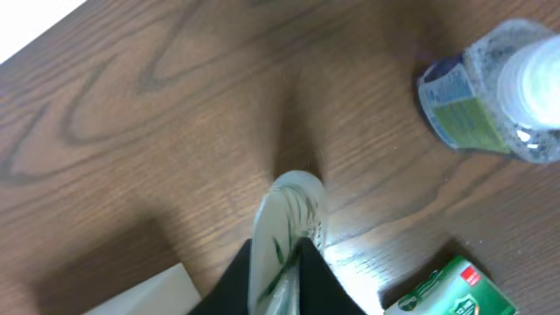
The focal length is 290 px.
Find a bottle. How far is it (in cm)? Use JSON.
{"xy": [488, 88], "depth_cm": 14.5}
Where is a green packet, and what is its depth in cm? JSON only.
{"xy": [458, 292], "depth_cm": 22.2}
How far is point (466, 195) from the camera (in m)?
0.244
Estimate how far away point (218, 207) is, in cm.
27.7
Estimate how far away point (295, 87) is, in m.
0.260
